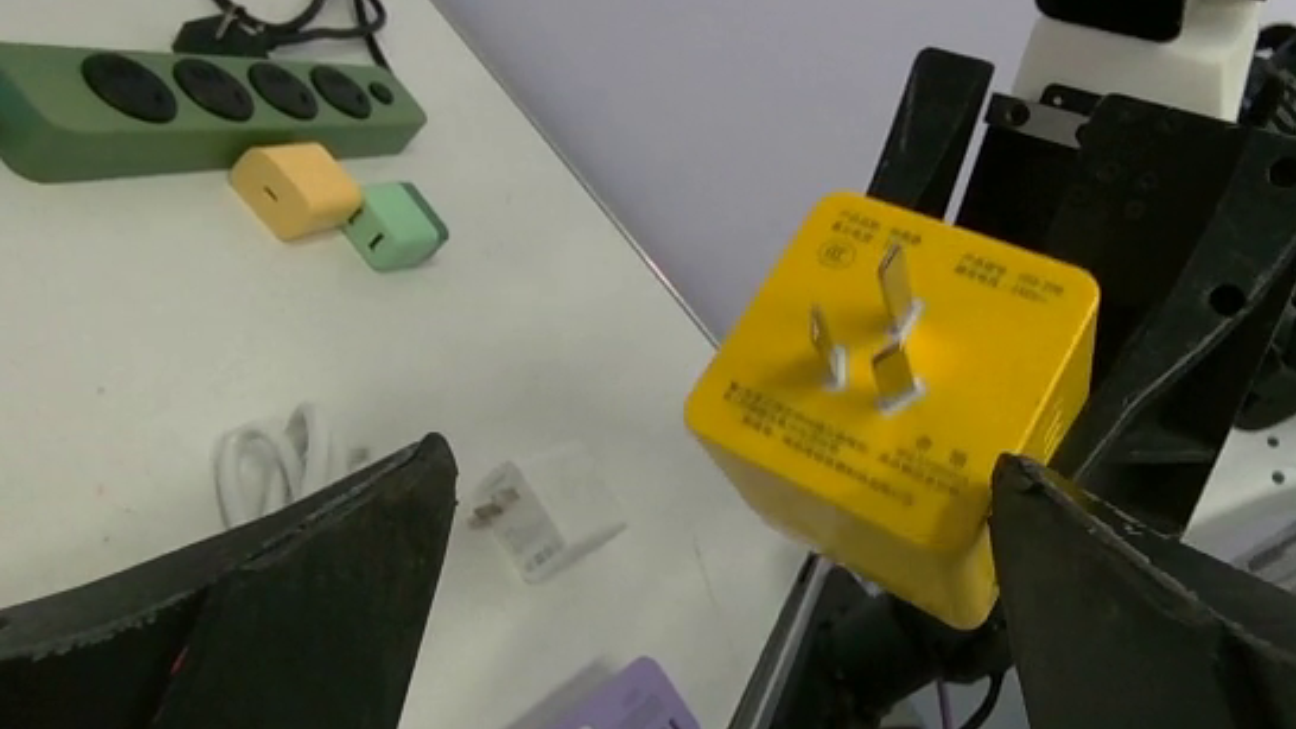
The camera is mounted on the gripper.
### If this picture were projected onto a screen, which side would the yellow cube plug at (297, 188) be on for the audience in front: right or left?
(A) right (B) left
(B) left

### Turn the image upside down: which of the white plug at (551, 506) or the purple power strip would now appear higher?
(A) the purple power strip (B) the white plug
(A) the purple power strip

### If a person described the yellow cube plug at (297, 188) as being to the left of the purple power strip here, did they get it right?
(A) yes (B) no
(A) yes

